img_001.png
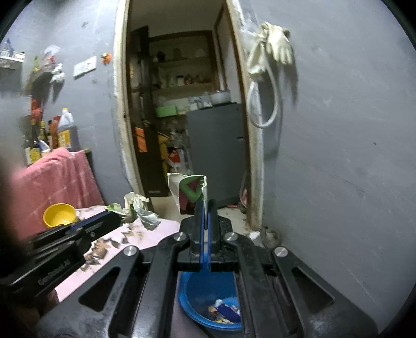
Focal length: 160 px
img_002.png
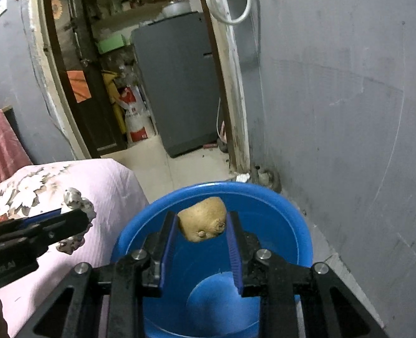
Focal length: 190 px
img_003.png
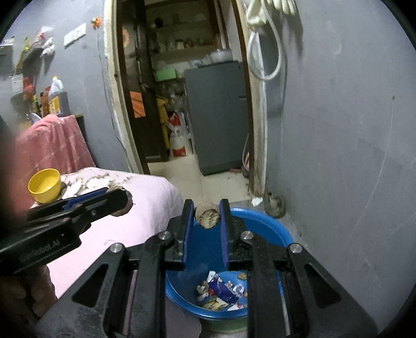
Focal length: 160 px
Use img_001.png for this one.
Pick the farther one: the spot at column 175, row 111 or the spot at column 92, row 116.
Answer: The farther one is the spot at column 175, row 111.
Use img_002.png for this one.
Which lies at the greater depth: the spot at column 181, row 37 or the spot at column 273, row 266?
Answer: I think the spot at column 181, row 37.
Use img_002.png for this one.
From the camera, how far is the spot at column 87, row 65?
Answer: 109.2 cm.
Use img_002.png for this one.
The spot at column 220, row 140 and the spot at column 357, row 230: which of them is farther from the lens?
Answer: The spot at column 220, row 140, I'd say.
